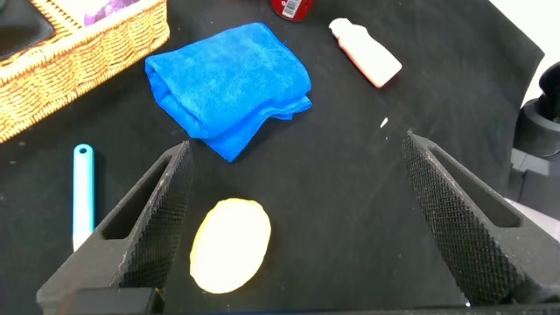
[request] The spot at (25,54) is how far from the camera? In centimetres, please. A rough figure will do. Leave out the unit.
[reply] 27
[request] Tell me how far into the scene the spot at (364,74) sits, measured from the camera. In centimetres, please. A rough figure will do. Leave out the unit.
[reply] 40
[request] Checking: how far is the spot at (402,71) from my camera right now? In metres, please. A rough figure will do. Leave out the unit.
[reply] 0.44
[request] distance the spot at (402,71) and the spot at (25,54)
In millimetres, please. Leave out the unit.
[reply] 469
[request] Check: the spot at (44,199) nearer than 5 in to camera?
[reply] Nope.
